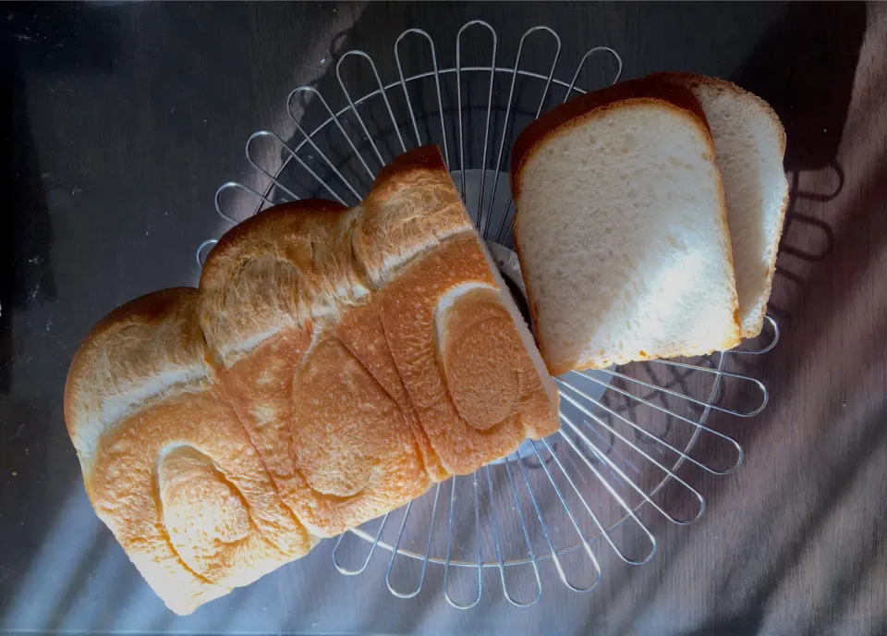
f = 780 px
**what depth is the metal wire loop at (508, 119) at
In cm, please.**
The depth is 41.5 cm.

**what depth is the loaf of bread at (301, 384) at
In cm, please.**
The depth is 31.6 cm.

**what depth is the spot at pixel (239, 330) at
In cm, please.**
The depth is 31.3 cm.

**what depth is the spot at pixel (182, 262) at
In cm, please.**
The depth is 42.8 cm.

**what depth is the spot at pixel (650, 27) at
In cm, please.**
The depth is 41.0 cm.

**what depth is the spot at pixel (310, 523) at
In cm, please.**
The depth is 32.4 cm.

